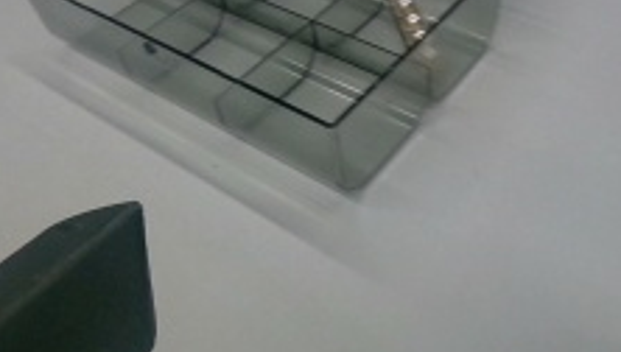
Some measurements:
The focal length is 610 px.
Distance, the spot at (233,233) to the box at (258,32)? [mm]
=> It's about 119 mm.
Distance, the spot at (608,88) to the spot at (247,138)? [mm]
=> It's about 160 mm.
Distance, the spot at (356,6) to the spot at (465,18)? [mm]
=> It's about 81 mm.
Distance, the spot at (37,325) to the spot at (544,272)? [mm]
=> It's about 178 mm.
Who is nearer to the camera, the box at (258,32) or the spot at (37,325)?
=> Should be the spot at (37,325).
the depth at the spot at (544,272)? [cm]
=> The spot at (544,272) sits about 20.6 cm away.
